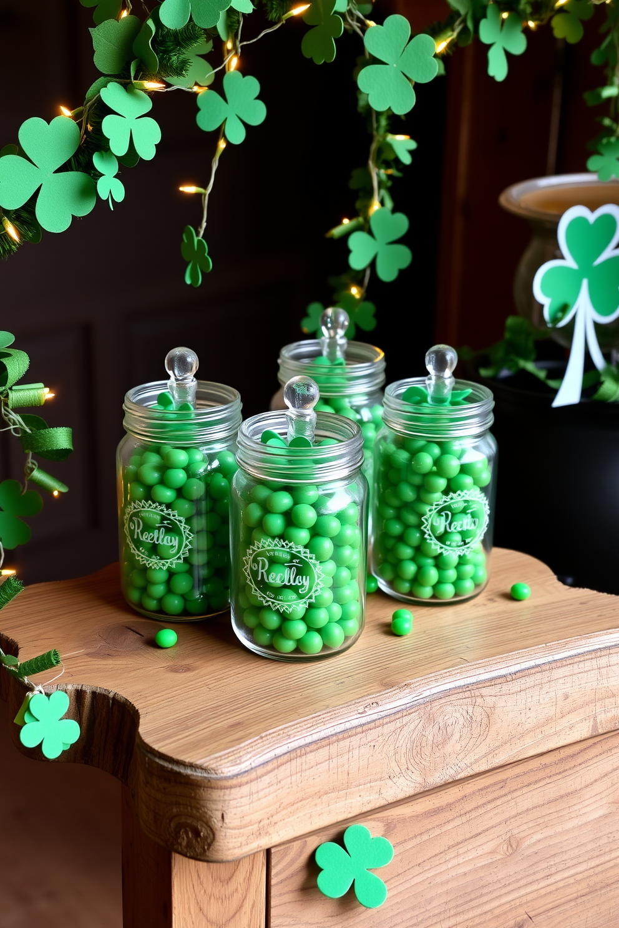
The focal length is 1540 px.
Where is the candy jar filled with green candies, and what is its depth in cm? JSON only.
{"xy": [297, 530], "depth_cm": 94.2}
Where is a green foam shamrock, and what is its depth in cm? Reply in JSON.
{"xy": [396, 65], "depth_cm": 99.8}
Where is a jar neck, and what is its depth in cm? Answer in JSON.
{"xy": [301, 458], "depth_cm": 94.9}
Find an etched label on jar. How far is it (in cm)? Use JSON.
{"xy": [282, 574], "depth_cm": 94.8}
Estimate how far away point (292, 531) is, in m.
0.941
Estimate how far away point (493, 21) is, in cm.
108.9
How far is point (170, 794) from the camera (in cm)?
89.8
